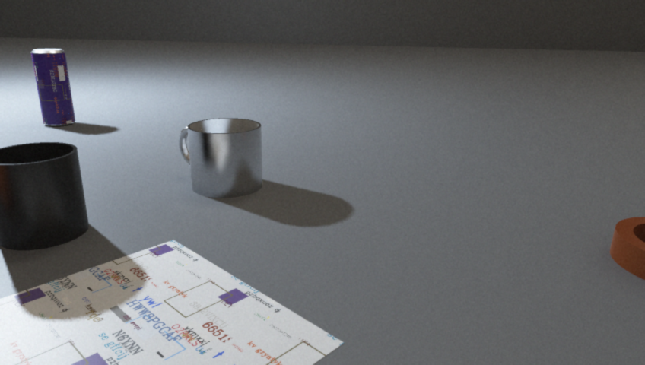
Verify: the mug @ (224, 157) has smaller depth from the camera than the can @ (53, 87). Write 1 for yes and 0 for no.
1
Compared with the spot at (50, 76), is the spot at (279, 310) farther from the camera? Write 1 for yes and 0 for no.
0
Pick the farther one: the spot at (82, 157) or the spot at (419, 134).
The spot at (419, 134).
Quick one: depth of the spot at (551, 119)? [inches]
40.2in.
